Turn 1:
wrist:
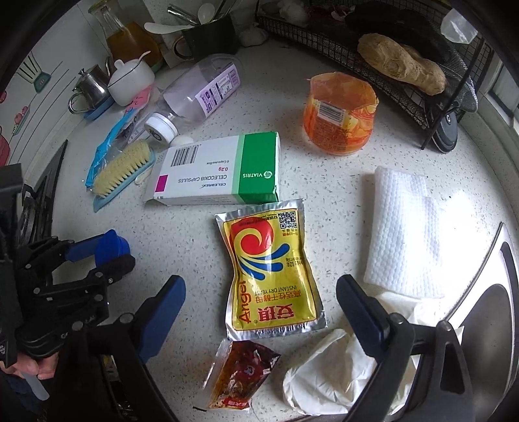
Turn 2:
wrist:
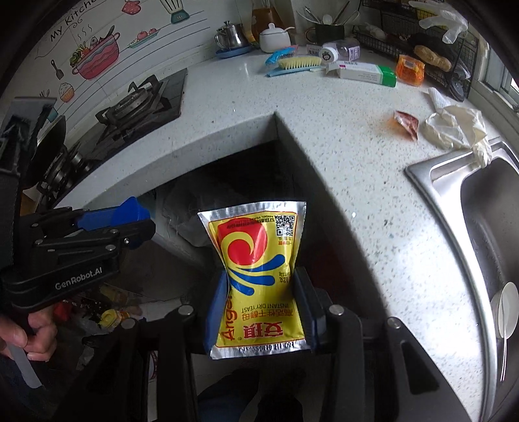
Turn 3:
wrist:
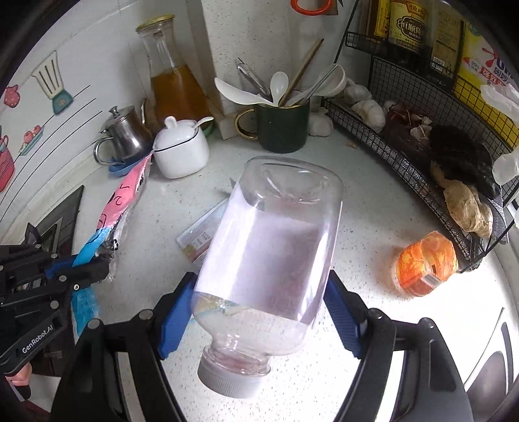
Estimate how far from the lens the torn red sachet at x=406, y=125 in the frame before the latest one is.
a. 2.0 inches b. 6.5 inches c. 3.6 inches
b
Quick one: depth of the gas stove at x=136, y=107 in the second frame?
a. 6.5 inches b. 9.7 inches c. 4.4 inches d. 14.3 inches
d
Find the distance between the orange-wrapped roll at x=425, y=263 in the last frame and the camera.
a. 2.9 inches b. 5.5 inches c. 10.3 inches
b
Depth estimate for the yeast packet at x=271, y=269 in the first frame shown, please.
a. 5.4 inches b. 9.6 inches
a
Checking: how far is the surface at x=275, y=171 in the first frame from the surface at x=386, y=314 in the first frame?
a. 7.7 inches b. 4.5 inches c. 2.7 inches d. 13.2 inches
b
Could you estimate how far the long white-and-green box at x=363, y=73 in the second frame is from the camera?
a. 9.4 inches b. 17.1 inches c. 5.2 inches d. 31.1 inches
a
